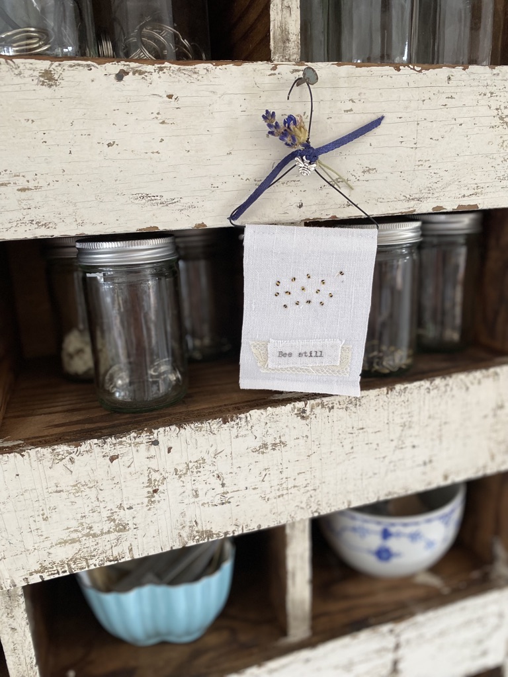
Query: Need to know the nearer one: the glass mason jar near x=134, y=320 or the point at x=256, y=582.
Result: the glass mason jar near x=134, y=320
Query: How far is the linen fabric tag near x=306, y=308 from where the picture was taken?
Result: 48.6 cm
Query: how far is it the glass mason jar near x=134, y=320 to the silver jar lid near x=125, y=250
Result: 5.7 cm
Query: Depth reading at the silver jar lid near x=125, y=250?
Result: 48.7 cm
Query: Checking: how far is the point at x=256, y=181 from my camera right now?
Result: 47.3 cm
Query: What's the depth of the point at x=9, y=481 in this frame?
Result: 46.7 cm
